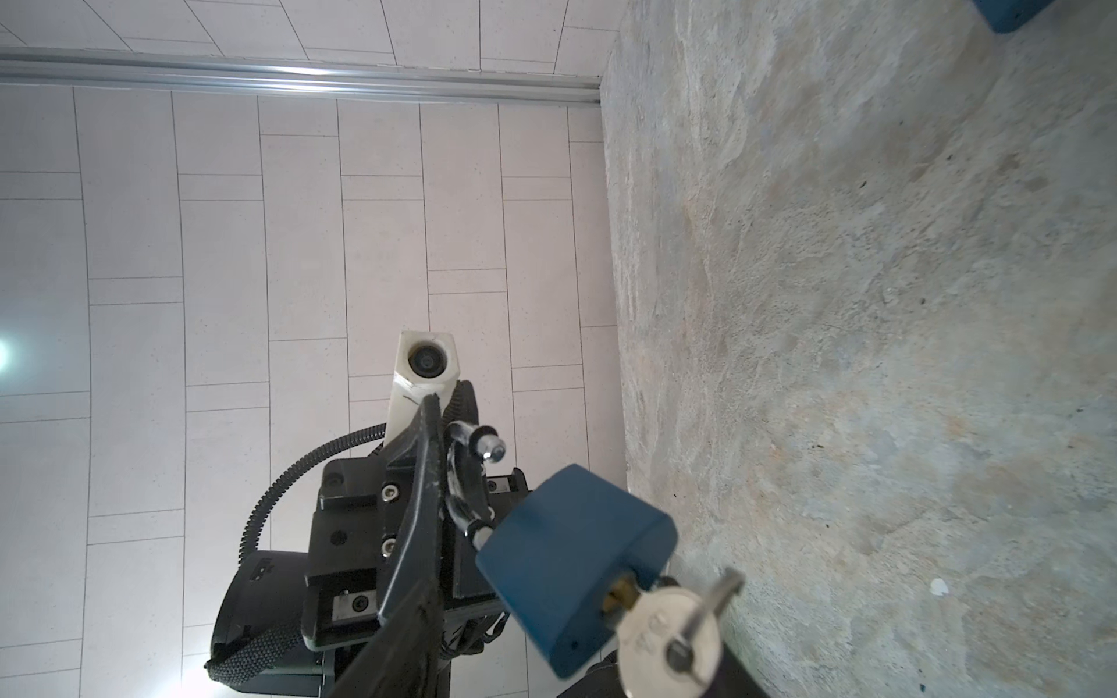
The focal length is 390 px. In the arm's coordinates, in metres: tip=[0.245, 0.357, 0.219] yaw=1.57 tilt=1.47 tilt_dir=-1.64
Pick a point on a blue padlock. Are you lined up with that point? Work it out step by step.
Blue padlock: pixel (574, 545)
Where the gripper would land if it went straight down: right of the image
Gap right in the image ≈ -0.003 m
Gap up in the image ≈ 0.012 m
Image right, in the arm's axes = (cos(yaw), sin(yaw)) = (cos(1.57), sin(1.57)) = (0.001, 1.000)
Image up, in the arm's axes = (-sin(yaw), cos(yaw)) = (-1.000, 0.001)
Move = gap right × image right + gap up × image up = -0.003 × (0.001, 1.000) + 0.012 × (-1.000, 0.001) = (-0.012, -0.003) m
Goal = tip + move = (0.245, 0.357) + (-0.012, -0.003) = (0.233, 0.354) m
Distance to move = √((-0.012)² + (-0.003)²) = 0.012 m
Lined up (within 0.02 m)? 0.012 < 0.02, so yes
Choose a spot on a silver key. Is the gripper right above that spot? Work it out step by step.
Silver key: pixel (661, 632)
Where the gripper would land if it went straight down: right of the image
Gap right in the image ≈ 0.018 m (measured parallel to the ground, though from here the point appears left of the landing spot)
Gap up in the image ≈ 0.011 m
Image right, in the arm's axes = (cos(yaw), sin(yaw)) = (cos(1.57), sin(1.57)) = (0.001, 1.000)
Image up, in the arm's axes = (-sin(yaw), cos(yaw)) = (-1.000, 0.001)
Move = gap right × image right + gap up × image up = 0.018 × (0.001, 1.000) + 0.011 × (-1.000, 0.001) = (-0.011, 0.018) m
Goal = tip + move = (0.245, 0.357) + (-0.011, 0.018) = (0.234, 0.375) m
Distance to move = √((-0.011)² + 0.018²) = 0.021 m
Lined up (within 0.02 m)? 0.021 ≥ 0.02, so no
